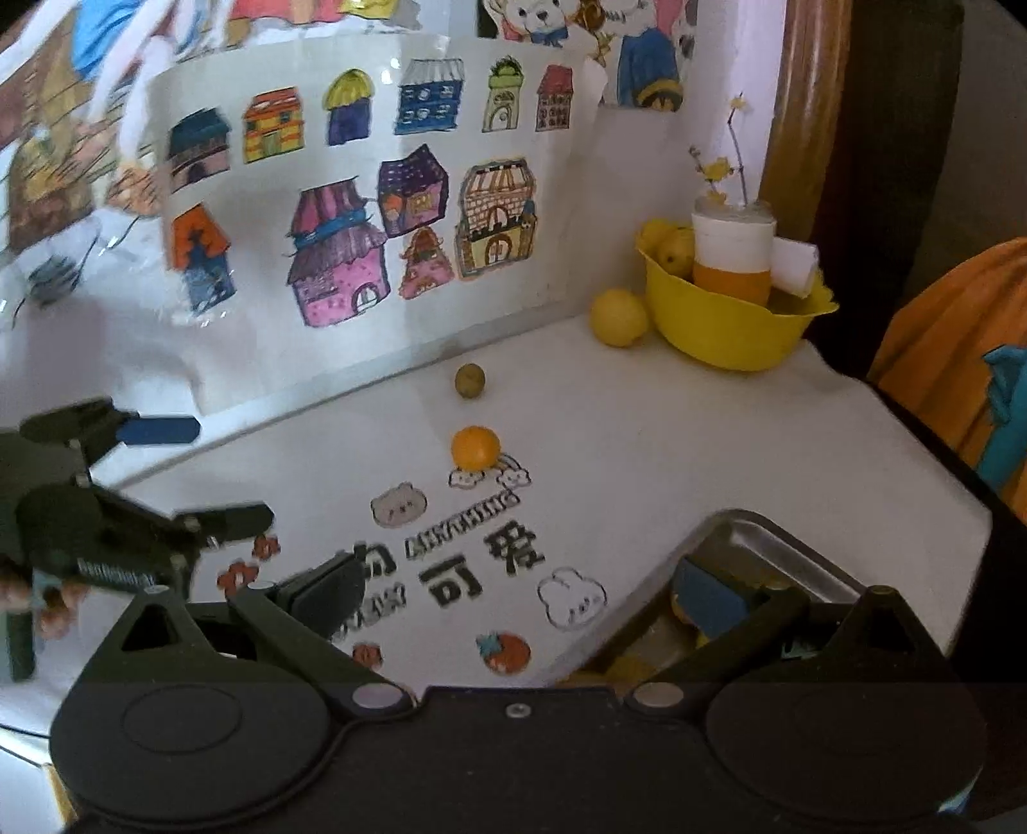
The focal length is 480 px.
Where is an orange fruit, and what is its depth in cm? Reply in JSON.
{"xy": [475, 444], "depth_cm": 33.5}
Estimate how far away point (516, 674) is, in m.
0.244
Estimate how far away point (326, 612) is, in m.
0.099
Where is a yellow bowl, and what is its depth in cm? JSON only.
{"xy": [732, 334], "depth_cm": 39.8}
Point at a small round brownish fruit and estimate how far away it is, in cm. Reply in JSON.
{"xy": [468, 380], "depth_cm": 39.7}
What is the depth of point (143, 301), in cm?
25.1
